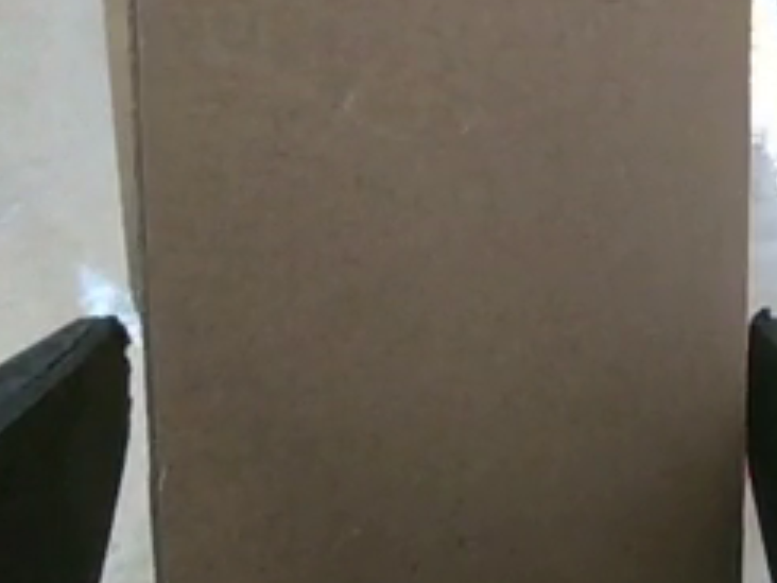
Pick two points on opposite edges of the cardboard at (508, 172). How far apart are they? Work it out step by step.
Actual span: about 5.8 cm
Endpoints: (135, 172), (746, 172)
Span in the image = 746 - 135 = 611 px
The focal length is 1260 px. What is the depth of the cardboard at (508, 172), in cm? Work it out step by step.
Distance = focal length * actual span / span in the image = 1260 * 5.8 / 611 = 12.0 cm
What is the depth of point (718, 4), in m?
0.120
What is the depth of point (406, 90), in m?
0.114
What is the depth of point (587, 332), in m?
0.122
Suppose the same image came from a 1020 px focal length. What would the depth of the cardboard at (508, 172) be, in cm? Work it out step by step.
Distance = focal length * actual span / span in the image = 1020 * 5.8 / 611 = 9.7 cm
